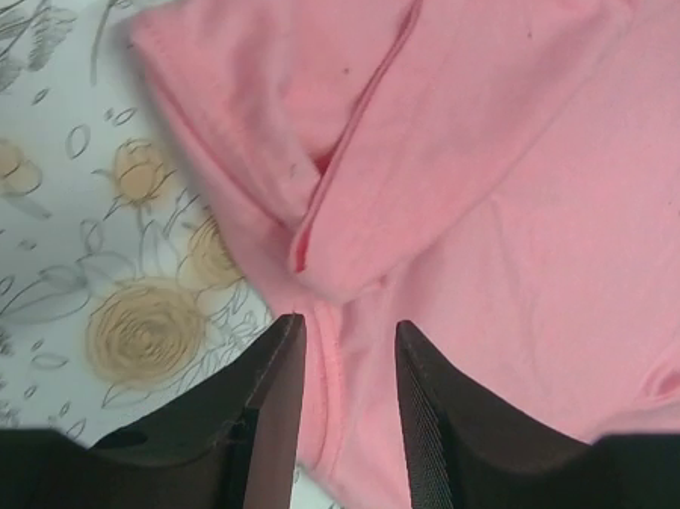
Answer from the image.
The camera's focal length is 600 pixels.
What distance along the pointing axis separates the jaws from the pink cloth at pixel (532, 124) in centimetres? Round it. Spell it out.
ten centimetres
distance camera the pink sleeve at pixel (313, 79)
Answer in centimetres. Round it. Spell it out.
nineteen centimetres
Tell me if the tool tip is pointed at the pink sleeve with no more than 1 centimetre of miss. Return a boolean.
false
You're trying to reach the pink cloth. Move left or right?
right
